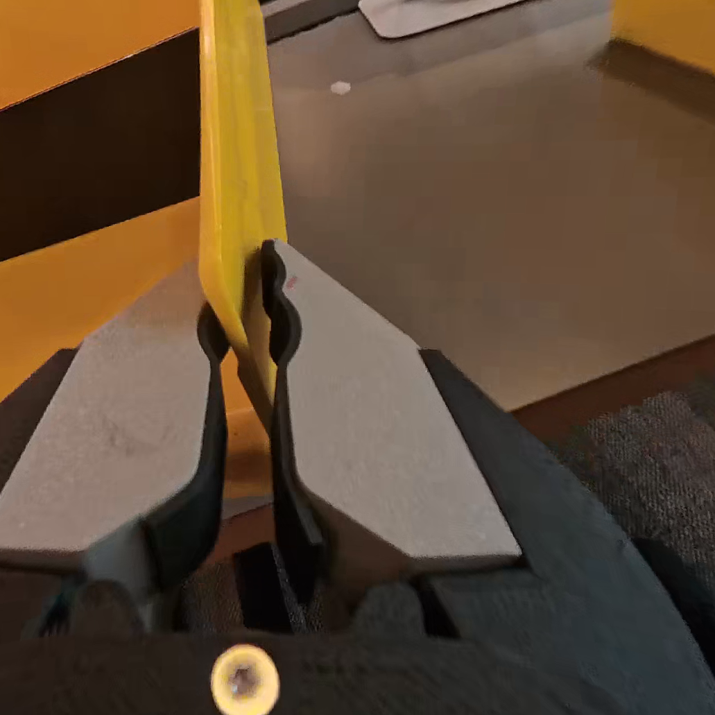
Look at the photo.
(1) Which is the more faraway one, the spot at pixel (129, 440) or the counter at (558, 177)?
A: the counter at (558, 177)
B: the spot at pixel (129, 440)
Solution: A
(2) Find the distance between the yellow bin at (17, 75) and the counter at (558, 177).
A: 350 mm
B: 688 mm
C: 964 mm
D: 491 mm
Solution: A
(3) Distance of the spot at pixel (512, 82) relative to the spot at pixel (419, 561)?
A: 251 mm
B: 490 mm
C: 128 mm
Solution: B
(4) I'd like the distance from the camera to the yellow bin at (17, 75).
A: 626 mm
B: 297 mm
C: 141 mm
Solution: B
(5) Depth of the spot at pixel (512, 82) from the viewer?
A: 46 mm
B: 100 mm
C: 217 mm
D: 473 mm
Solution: D
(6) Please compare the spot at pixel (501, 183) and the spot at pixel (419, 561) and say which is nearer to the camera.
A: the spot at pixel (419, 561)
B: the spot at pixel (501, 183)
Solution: A
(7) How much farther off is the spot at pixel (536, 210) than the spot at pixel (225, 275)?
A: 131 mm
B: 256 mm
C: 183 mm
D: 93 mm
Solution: B
